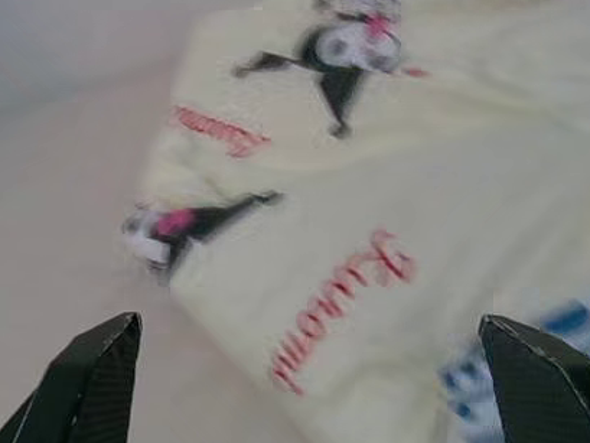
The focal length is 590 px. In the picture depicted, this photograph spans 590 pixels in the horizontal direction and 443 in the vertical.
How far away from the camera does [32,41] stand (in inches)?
33.30

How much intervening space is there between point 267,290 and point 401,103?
214 mm

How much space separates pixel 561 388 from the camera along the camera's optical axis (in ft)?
0.278

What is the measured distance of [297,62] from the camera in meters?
0.636

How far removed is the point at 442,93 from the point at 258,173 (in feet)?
0.569

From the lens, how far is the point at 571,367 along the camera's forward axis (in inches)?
3.38

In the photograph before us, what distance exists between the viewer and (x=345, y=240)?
43.5 centimetres

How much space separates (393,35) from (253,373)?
0.366 m

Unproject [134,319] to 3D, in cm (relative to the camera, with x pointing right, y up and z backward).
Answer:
(-3.1, -1.9, -11.1)

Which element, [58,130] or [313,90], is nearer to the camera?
[313,90]

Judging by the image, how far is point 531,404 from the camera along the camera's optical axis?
9.5 centimetres

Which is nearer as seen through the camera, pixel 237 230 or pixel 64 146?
pixel 237 230

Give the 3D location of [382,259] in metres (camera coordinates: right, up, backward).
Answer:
(0.060, -0.026, -0.406)

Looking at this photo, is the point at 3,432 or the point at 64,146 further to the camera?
the point at 64,146

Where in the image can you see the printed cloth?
(378, 207)

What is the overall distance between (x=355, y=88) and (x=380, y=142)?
0.081m

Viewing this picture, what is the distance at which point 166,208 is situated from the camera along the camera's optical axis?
0.552 meters

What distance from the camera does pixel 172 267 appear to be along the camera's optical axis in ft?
1.598
